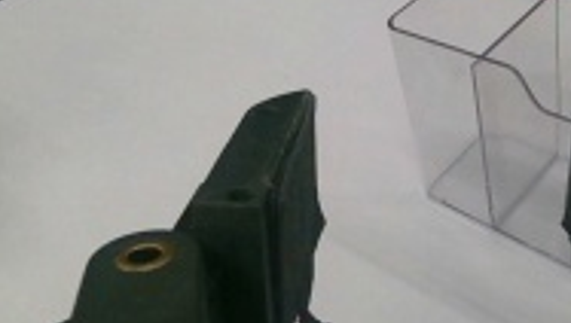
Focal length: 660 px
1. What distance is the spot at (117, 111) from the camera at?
455 millimetres
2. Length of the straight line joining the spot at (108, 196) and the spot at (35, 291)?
64 millimetres
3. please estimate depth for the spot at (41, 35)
561 millimetres
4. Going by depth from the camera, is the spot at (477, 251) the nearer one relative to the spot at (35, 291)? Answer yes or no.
Yes
